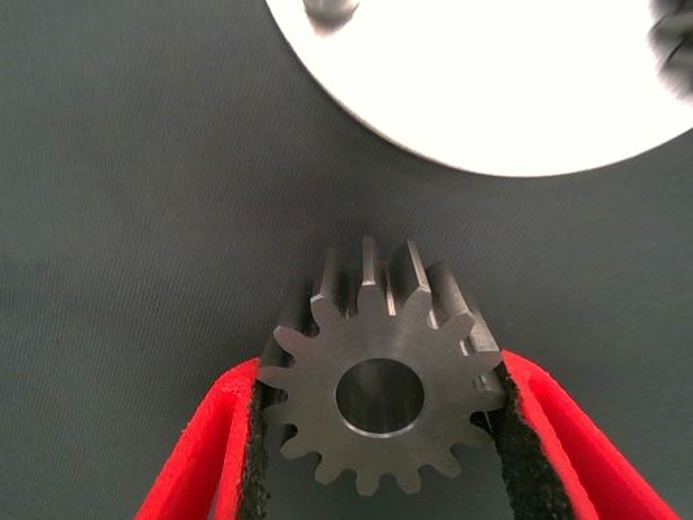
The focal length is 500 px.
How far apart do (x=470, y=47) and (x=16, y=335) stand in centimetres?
16.4

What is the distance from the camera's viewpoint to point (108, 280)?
15.1cm

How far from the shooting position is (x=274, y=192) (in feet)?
0.454

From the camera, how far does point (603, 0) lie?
114 millimetres

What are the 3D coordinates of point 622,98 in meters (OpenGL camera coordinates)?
(0.066, 0.039, -0.121)

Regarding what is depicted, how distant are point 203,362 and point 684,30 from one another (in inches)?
6.01

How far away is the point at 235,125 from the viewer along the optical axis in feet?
0.439

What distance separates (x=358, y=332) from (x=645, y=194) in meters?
0.099

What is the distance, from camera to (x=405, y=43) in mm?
118

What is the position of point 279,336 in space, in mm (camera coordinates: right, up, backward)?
(-11, -12, -81)

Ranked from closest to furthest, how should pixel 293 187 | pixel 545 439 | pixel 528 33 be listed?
pixel 545 439, pixel 528 33, pixel 293 187

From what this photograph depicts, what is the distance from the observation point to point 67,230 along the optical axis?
149 millimetres

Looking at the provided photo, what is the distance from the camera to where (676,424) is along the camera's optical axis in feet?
0.517

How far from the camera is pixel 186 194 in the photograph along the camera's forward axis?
0.461 feet

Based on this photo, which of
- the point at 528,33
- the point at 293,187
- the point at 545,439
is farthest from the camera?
the point at 293,187

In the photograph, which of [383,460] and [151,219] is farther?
[151,219]

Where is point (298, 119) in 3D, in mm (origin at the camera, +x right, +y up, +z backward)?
(-13, 37, -131)

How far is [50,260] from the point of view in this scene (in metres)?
0.152

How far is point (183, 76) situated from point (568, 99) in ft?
0.323

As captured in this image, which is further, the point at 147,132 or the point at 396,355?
the point at 147,132

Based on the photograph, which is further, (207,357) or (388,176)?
(207,357)

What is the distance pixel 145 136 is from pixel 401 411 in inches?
4.03

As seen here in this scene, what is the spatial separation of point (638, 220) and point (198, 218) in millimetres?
121
